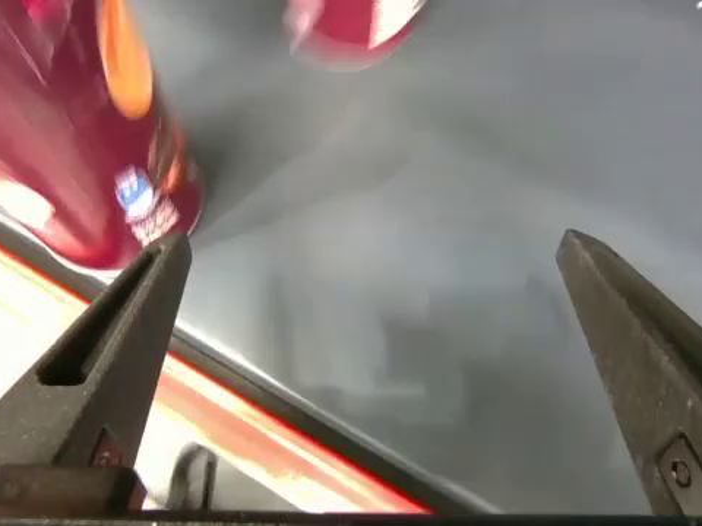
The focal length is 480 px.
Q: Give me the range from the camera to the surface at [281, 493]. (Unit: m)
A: 0.170 m
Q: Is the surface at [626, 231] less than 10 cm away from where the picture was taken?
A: no
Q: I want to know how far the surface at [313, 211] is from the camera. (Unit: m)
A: 0.216 m
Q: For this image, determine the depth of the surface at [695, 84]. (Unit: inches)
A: 10.8 in
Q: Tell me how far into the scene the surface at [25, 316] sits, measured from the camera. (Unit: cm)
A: 19.6 cm
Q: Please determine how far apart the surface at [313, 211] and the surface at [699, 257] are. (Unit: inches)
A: 6.9 in
